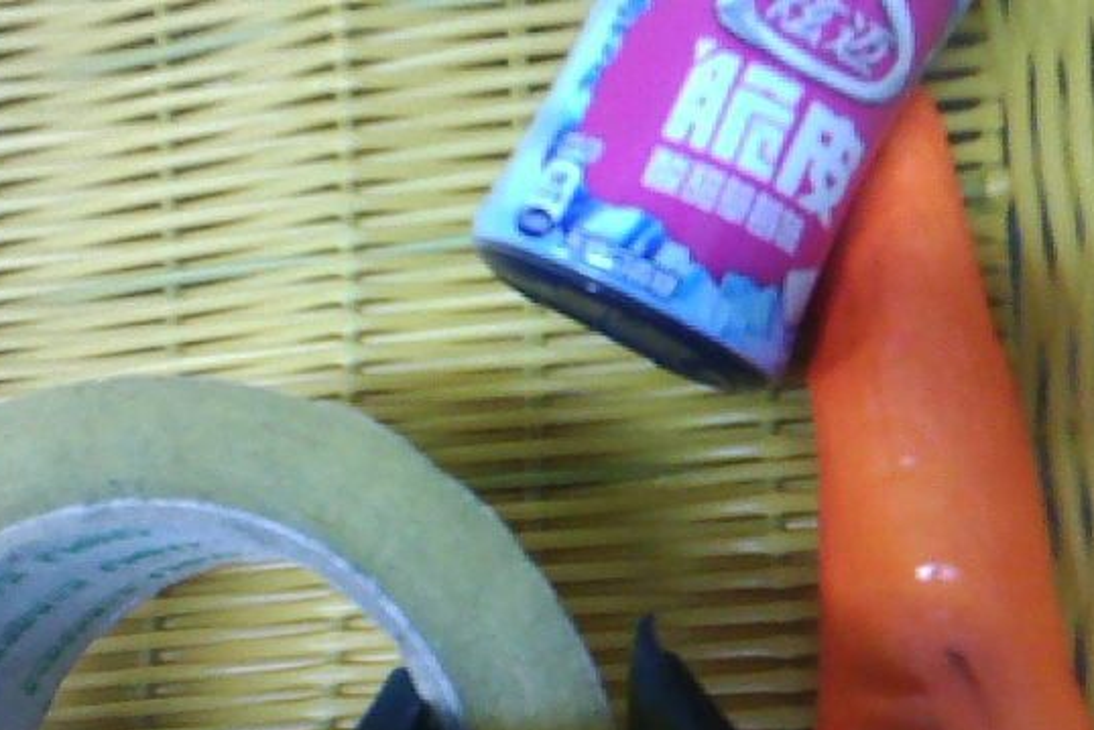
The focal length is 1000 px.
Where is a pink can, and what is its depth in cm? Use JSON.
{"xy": [728, 165], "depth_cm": 12.4}
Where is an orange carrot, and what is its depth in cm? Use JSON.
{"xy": [932, 613], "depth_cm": 12.2}
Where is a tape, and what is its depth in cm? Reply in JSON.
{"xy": [283, 491], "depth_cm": 9.8}
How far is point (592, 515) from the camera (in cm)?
16.5
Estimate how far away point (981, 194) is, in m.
0.152
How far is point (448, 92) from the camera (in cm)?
17.9
